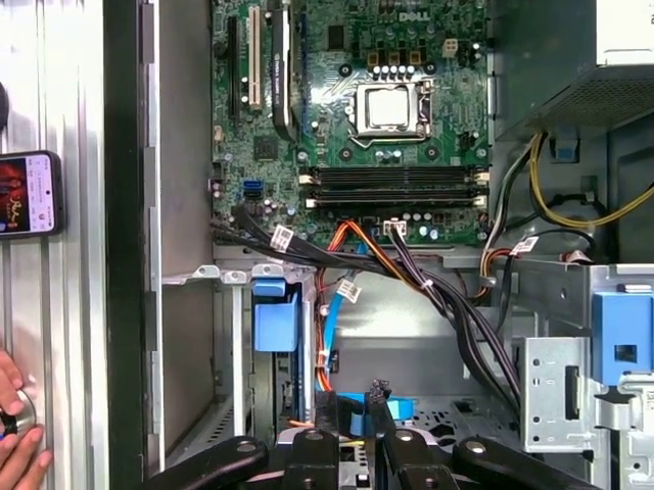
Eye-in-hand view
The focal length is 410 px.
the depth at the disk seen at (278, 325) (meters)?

Approx. 0.220m

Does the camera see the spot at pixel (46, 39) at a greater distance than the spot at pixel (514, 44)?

Yes

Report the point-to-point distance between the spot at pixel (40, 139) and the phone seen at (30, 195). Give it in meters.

Approx. 0.058m

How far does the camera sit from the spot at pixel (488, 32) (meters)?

Approx. 0.352m

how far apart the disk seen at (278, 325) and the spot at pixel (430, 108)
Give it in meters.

Approx. 0.240m

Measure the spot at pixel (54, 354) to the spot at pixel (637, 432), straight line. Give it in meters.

Approx. 0.463m

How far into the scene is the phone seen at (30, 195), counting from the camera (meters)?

Approx. 0.375m

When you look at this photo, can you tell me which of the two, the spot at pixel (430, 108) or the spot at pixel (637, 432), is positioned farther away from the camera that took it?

The spot at pixel (430, 108)

